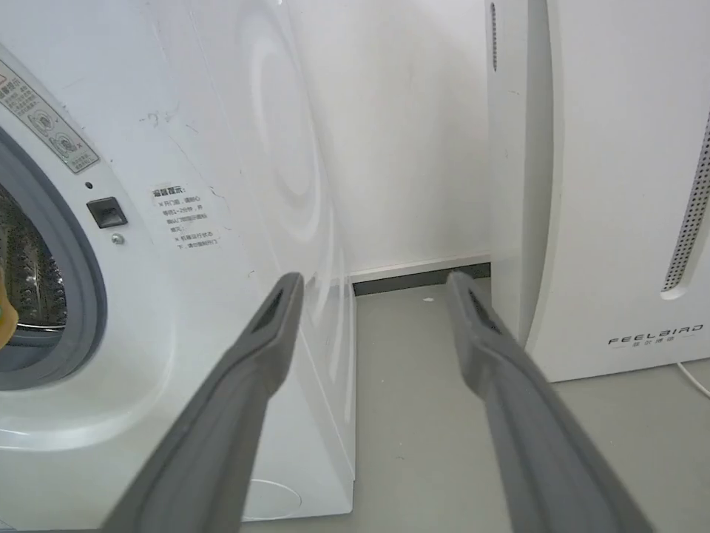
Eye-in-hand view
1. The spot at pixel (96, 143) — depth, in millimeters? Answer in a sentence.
In camera coordinates, the spot at pixel (96, 143) has a depth of 230 mm.
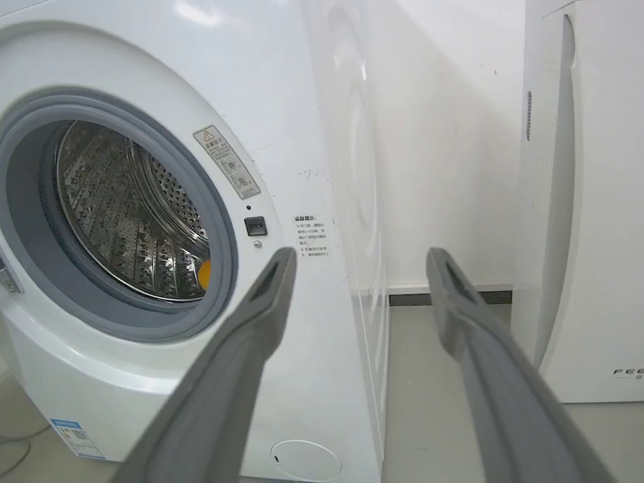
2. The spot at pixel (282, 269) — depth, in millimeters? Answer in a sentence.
In camera coordinates, the spot at pixel (282, 269) has a depth of 101 mm.
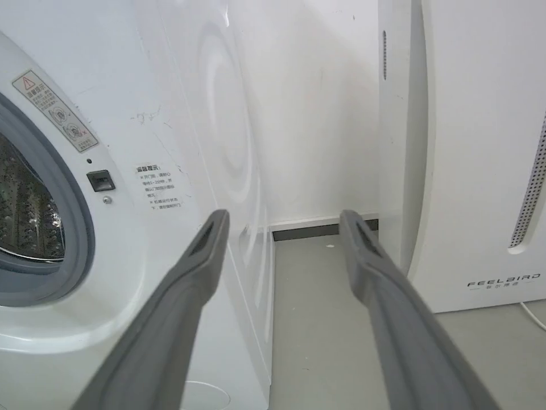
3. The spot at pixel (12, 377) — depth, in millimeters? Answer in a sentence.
In camera coordinates, the spot at pixel (12, 377) has a depth of 464 mm.
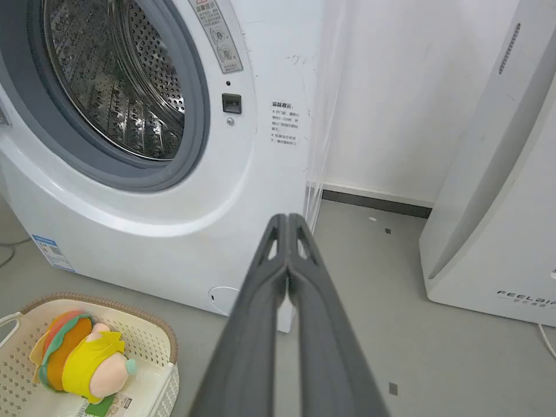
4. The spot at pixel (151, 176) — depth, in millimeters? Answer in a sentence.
In camera coordinates, the spot at pixel (151, 176) has a depth of 442 mm.
